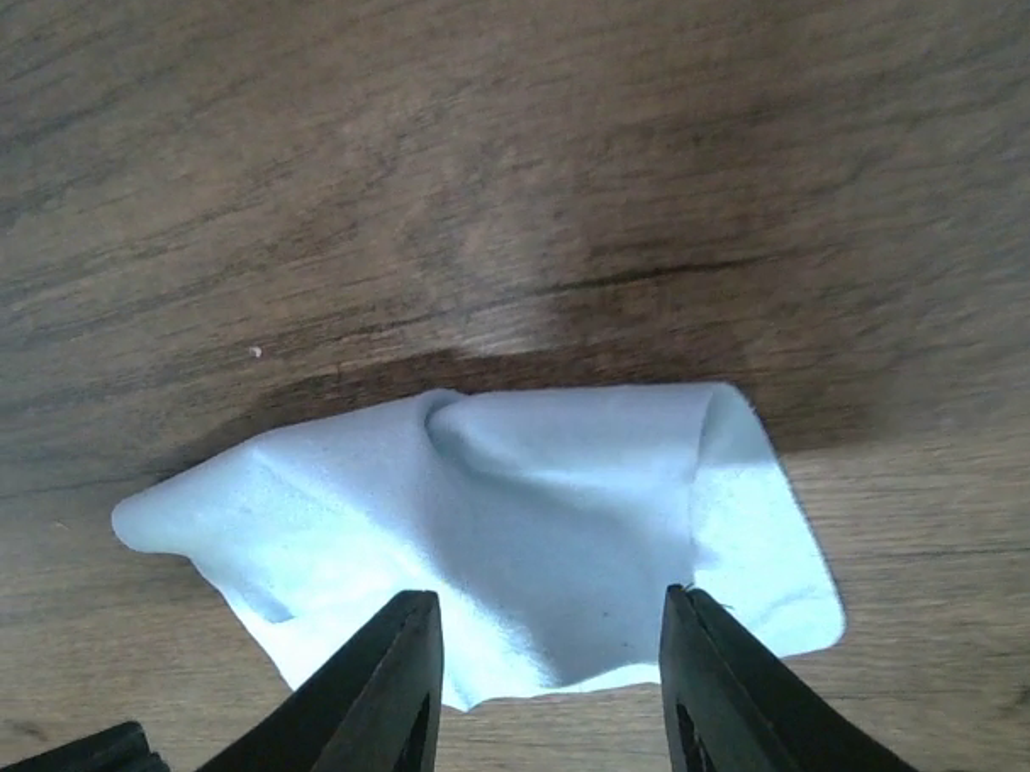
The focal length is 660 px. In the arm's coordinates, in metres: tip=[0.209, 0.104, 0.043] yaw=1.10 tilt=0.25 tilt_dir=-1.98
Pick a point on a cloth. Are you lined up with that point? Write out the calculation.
Cloth: at (552, 508)
Spot straight below the gripper: (579, 539)
Gap right in the picture: about -0.005 m
Gap up in the picture: about 0.005 m
Picture right, in the arm's axes = (cos(yaw), sin(yaw)) = (cos(1.10), sin(1.10)) = (0.454, 0.891)
Picture up, in the arm's axes = (-sin(yaw), cos(yaw)) = (-0.891, 0.454)
Move = gap right * picture right + gap up * picture up = -0.005 * (0.454, 0.891) + 0.005 * (-0.891, 0.454) = (-0.007, -0.002) m
Target = tip + move = (0.209, 0.104) + (-0.007, -0.002) = (0.202, 0.102) m
Length of the move = sqrt((-0.007)^2 + (-0.002)^2) = 0.007 m
Lined up (within 0.02 m)? 0.007 < 0.02, so yes
